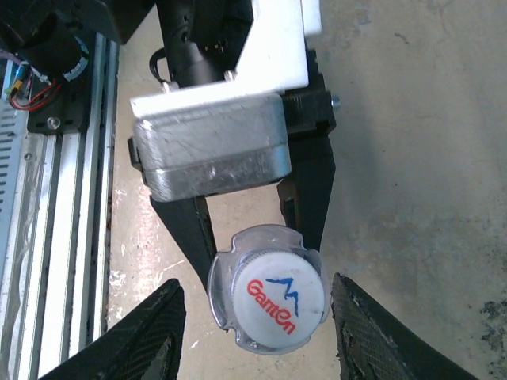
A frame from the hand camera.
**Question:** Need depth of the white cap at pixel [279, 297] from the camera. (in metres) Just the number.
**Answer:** 0.105

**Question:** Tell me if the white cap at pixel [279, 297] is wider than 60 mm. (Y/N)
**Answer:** N

